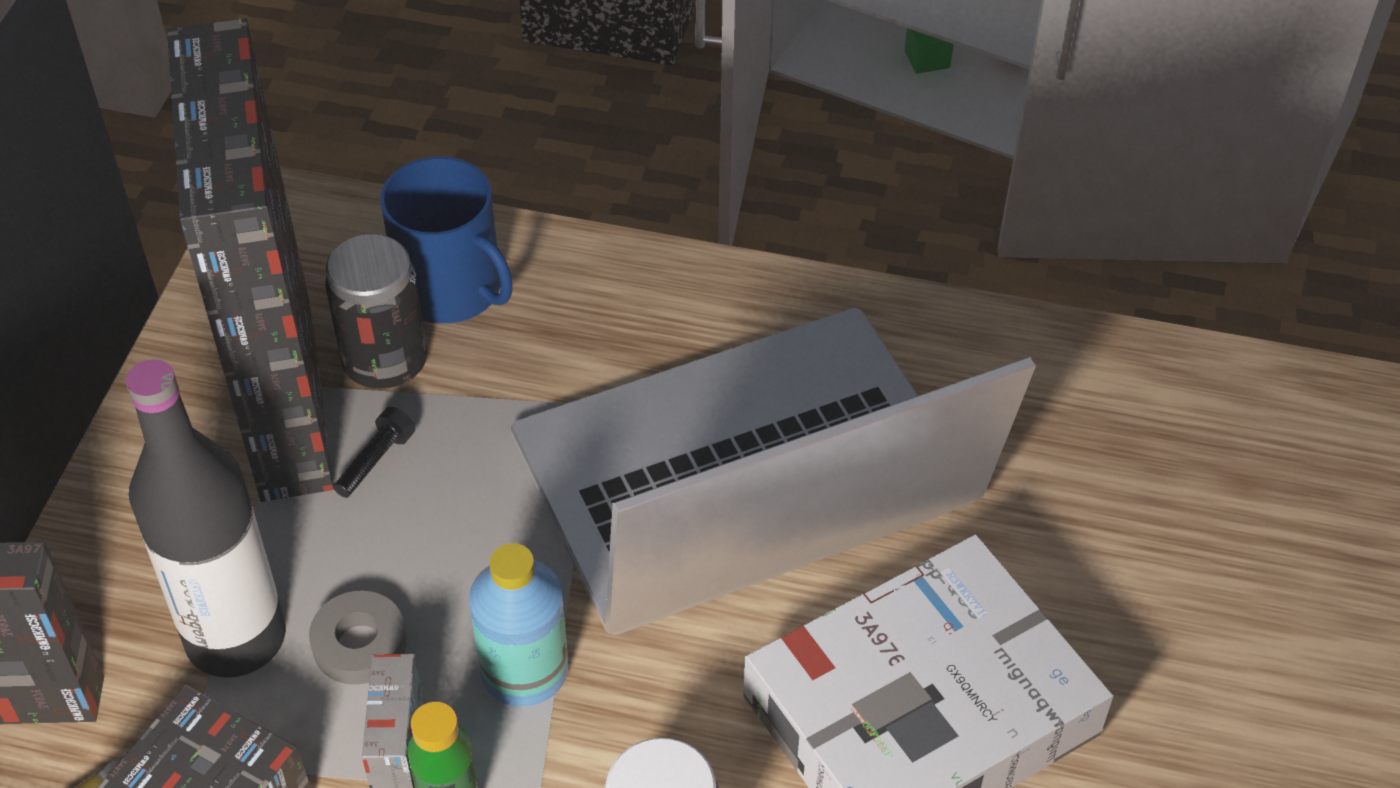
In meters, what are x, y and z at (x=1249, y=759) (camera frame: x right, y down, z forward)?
(0.394, 0.262, 1.415)

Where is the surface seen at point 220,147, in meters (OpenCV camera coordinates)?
(-0.327, -0.168, 1.347)

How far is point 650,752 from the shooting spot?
4.272 ft

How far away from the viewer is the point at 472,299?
1.660 meters

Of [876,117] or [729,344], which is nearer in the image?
[729,344]

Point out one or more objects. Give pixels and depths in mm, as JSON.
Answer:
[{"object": "mug", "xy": [453, 257], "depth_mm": 1612}, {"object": "jar", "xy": [376, 311], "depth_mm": 1546}]

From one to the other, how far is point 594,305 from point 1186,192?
107.9 cm

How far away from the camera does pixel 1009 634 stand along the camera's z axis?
1413 mm

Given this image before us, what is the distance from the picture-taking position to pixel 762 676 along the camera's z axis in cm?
139.0

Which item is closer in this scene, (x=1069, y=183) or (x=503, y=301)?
(x=503, y=301)

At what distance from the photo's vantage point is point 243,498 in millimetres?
1337

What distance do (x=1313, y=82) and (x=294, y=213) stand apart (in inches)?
49.30

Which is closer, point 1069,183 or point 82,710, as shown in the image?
point 82,710

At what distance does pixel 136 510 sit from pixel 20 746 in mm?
232

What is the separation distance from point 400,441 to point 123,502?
221 millimetres

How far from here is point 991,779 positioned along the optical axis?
4.479 ft

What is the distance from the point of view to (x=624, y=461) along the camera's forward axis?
156.4 cm

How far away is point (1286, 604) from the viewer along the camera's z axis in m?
1.499
